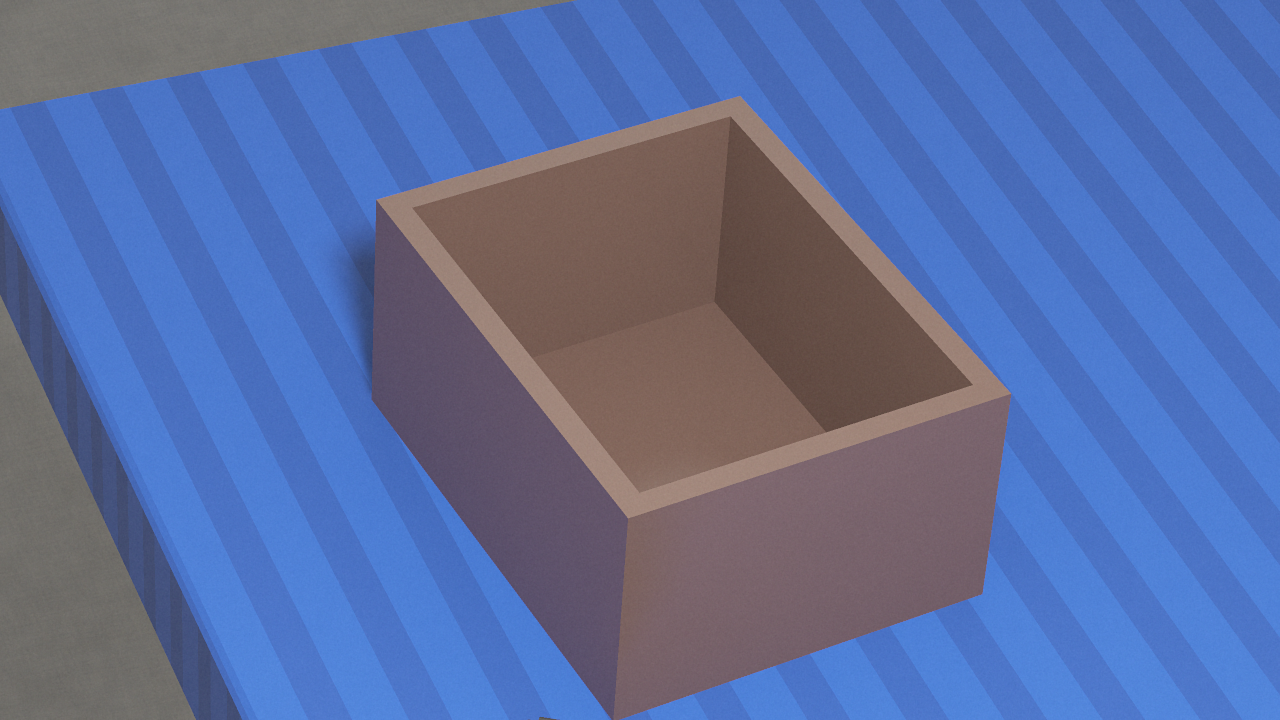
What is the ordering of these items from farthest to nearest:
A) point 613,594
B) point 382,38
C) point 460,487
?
point 382,38 → point 460,487 → point 613,594

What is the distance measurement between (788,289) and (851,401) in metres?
0.027

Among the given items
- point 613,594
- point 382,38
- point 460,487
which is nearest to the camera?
point 613,594

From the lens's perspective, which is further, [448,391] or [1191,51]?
[1191,51]

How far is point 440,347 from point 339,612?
5.3 cm

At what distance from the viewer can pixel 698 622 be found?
80.1 cm

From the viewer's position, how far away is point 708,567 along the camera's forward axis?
2.601 ft

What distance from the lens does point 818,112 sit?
95.1 cm

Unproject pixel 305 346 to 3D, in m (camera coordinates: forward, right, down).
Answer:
(0.882, -0.066, -0.003)

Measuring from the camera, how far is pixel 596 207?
86.2 centimetres

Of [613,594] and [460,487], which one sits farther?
[460,487]

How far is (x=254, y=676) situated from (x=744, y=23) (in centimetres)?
23.1

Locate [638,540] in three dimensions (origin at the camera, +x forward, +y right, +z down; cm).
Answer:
(77.9, 0.0, 3.2)

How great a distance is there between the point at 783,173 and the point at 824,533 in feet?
0.273

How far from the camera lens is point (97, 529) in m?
2.050

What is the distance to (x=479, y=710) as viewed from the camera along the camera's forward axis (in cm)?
80.6

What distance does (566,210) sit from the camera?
85.8 cm

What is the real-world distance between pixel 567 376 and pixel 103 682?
1130mm

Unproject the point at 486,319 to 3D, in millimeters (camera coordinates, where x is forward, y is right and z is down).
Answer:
(813, -28, -7)

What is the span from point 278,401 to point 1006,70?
19.3 cm

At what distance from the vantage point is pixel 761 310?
0.877 metres

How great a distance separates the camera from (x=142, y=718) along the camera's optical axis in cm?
195.7
